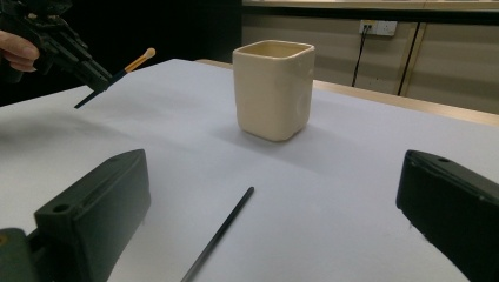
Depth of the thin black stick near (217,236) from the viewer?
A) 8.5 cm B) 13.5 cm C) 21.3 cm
C)
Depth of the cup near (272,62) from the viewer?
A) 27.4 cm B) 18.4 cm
A)
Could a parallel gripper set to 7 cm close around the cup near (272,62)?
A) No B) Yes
A)
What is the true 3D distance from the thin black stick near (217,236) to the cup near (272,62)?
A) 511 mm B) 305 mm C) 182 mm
C)
